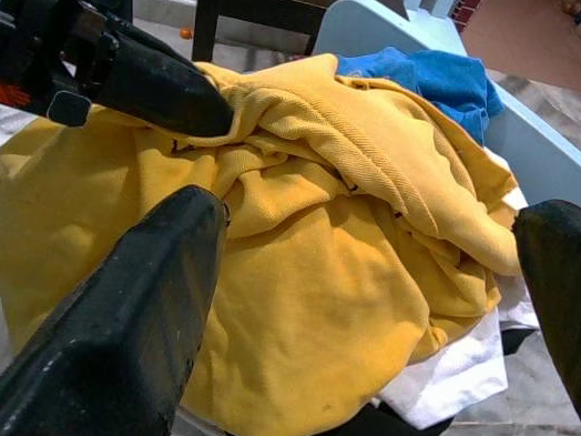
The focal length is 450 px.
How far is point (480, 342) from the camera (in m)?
0.286
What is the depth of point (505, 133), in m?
0.425
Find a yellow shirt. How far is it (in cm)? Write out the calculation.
Pixel: (317, 275)
Edges: (219, 136), (323, 431)
Apparent span = sqrt((323 - 219)^2 + (431 - 136)^2) = 313 px
Real span ≈ 14.9 cm
Distance = focal length * real span / apparent span = 450 * 14.9 / 313 = 21.4 cm
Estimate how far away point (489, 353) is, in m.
0.287
